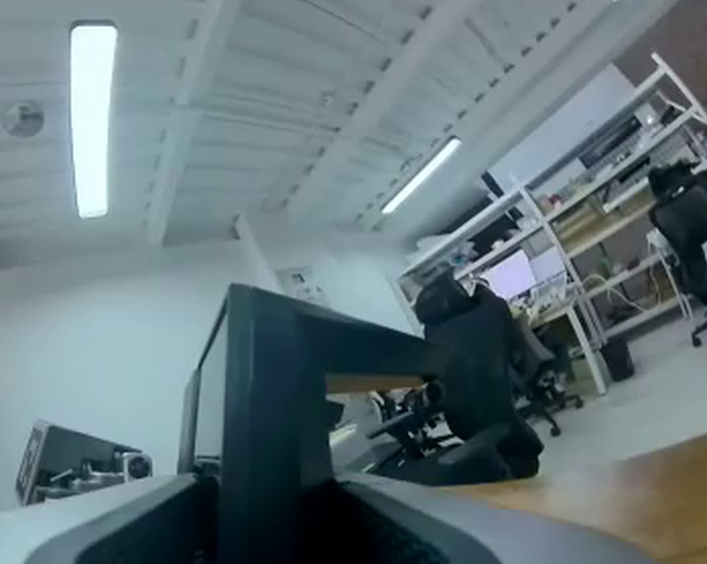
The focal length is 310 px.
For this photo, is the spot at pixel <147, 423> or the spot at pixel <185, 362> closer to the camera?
It's the spot at pixel <147, 423>.

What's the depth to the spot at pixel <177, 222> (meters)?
2.61 m from the camera.

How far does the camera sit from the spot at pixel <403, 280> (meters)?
That's 4.41 m.

